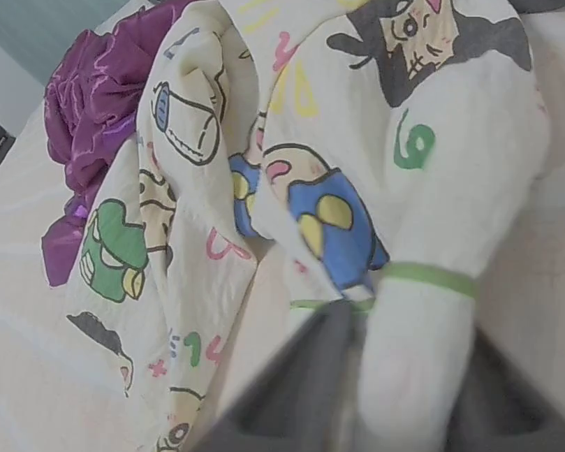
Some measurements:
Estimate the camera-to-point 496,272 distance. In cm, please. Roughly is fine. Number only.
10
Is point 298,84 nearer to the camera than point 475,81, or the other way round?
point 475,81
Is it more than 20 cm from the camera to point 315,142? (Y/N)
N
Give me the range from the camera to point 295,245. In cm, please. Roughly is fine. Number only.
11
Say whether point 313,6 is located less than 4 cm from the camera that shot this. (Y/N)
N
